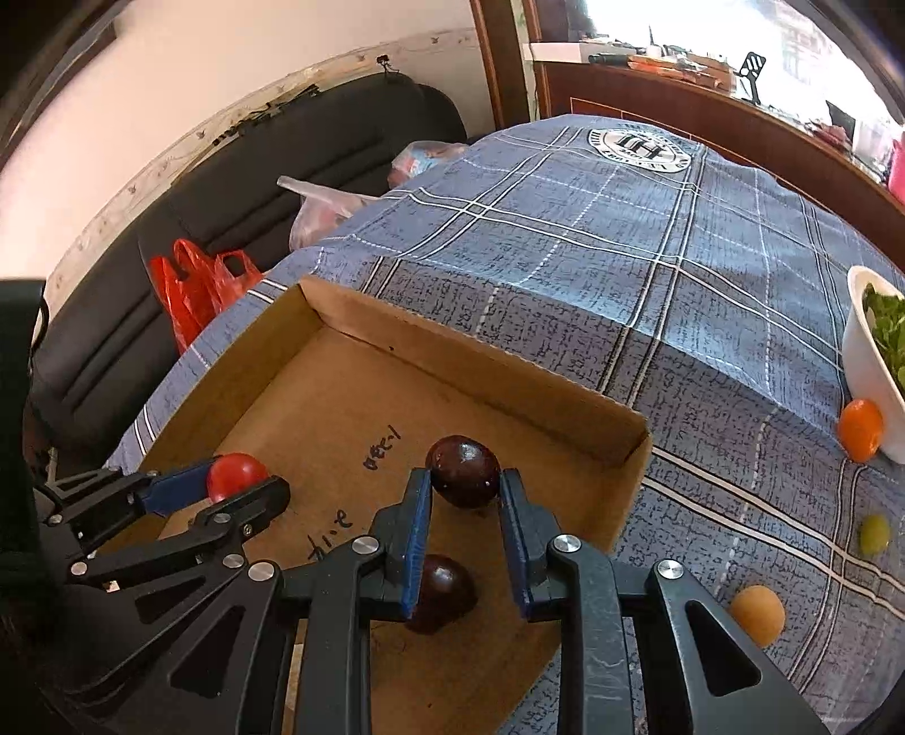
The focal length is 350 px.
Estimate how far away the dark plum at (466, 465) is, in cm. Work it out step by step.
Real size: about 2.4 cm
Endpoints: (445, 500), (481, 443)
Size in pixels = sqrt((481 - 445)^2 + (500 - 443)^2) = 67 px
Depth = focal length * real size / size in pixels = 350 * 2.4 / 67 = 12.5 cm
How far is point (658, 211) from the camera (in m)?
0.23
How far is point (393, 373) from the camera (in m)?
0.18
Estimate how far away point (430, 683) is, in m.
0.10
